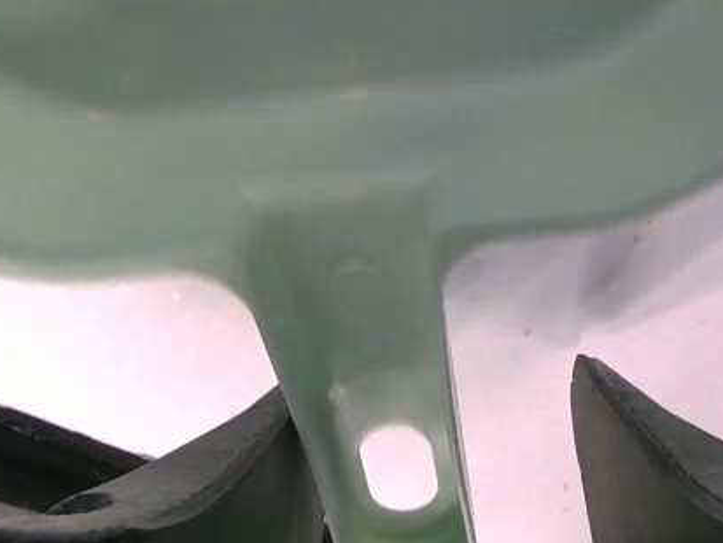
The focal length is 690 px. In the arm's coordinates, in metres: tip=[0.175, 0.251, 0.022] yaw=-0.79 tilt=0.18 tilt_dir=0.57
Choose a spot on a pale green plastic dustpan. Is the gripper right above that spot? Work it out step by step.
Pale green plastic dustpan: at (289, 84)
Going straight down, the gripper lands at: (446, 362)
Gap right in the picture ≈ -0.024 m
Gap up in the picture ≈ 0.063 m
Picture right, in the arm's axes = (cos(yaw), sin(yaw)) = (cos(-0.79), sin(-0.79)) = (0.704, -0.710)
Picture up, in the arm's axes = (-sin(yaw), cos(yaw)) = (0.710, 0.704)
Move = gap right × picture right + gap up × picture up = -0.024 × (0.704, -0.710) + 0.063 × (0.710, 0.704) = (0.028, 0.061) m
New position = tip + move = (0.175, 0.251) + (0.028, 0.061) = (0.203, 0.312) m
Length of the move = √(0.028² + 0.061²) = 0.067 m
Lined up (within 0.02 m)? 0.067 ≥ 0.02, so no
